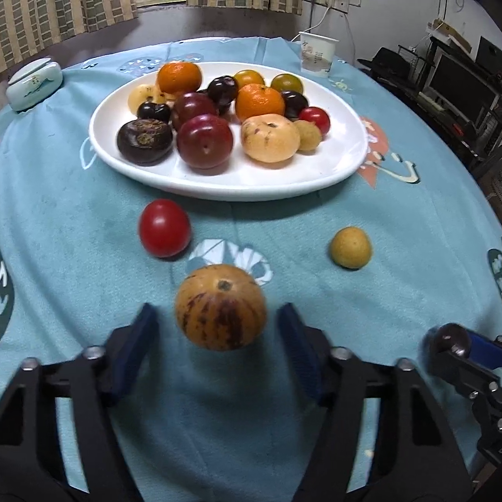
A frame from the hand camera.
- Sweeping across the image from its left edge, which of the paper cup at (318, 63) or the striped yellow-brown fruit at (220, 307) would the gripper draw level with first?
= the striped yellow-brown fruit
- Which direction, left or right as seen in the image, should the striped yellow-brown fruit at (220, 307) be nudged to get it closer to the paper cup at (318, 63)?
= right
- Towing the paper cup at (318, 63) and the striped yellow-brown fruit at (220, 307) away from the lens together, is the striped yellow-brown fruit at (220, 307) the trailing one?
= yes
